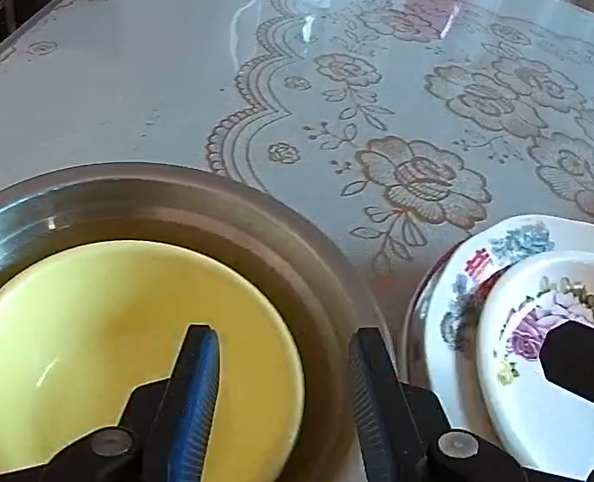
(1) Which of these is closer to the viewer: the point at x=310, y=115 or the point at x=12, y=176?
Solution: Between the point at x=310, y=115 and the point at x=12, y=176, the lens is nearest to the point at x=12, y=176.
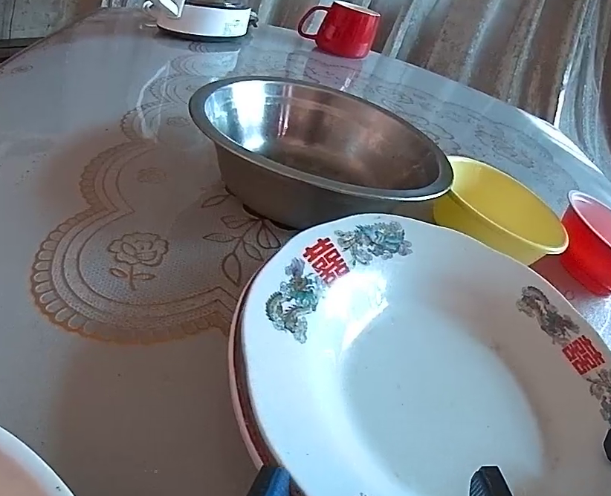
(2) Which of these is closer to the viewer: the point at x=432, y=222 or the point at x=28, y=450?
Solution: Between the point at x=432, y=222 and the point at x=28, y=450, the lens is nearest to the point at x=28, y=450.
